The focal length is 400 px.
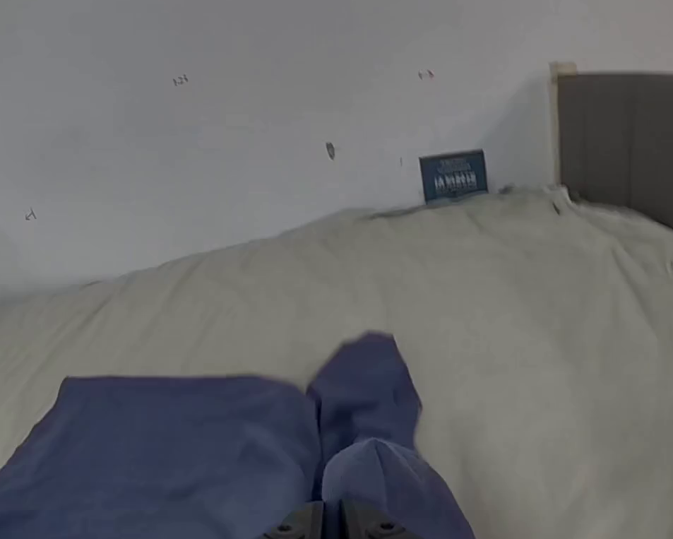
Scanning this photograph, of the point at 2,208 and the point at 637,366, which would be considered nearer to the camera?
the point at 637,366

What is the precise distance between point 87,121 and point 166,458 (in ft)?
3.399

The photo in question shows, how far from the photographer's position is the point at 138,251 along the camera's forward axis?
1113 millimetres

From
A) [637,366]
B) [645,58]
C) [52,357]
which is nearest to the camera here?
[637,366]

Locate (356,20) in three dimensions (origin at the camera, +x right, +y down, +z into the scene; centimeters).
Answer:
(4.7, -62.3, 88.7)

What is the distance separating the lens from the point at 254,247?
93.9 centimetres

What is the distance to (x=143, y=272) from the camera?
1.002 m

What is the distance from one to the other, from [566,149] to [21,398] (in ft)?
4.038

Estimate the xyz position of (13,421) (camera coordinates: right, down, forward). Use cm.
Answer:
(-50.7, 21.3, 45.9)

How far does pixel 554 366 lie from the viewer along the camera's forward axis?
36.0 centimetres

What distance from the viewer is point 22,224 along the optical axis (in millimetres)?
1070

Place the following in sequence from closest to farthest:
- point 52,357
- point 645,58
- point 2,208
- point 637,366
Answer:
point 637,366
point 52,357
point 645,58
point 2,208

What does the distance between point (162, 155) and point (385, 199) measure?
616mm

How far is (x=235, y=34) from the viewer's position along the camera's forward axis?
0.897 m

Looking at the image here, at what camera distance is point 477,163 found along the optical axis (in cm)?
102.0

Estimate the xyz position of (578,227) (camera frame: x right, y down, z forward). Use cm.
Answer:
(42.0, -8.7, 62.2)

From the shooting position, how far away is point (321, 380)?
0.385 meters

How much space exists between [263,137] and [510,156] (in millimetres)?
653

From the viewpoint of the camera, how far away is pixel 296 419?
337mm

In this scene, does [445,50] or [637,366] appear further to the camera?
[445,50]

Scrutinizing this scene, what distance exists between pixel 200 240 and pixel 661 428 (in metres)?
1.101

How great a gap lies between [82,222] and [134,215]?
0.190 meters
